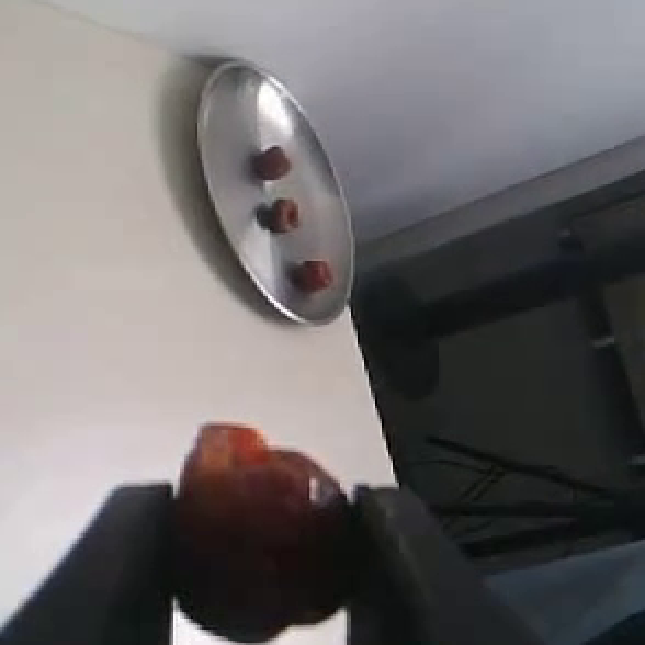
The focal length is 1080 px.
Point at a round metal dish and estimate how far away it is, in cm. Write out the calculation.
Pixel: (251, 115)
Opposite edges: (223, 63), (326, 320)
Size in the image = √((326 − 223)² + (320 − 63)²) = 277 px
Physical size ≈ 20.5 cm
Distance = focal length × physical size / size in the image = 1080 × 20.5 / 277 = 79.9 cm
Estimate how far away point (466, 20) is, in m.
0.87
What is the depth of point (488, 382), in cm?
329.4
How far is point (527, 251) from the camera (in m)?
2.91
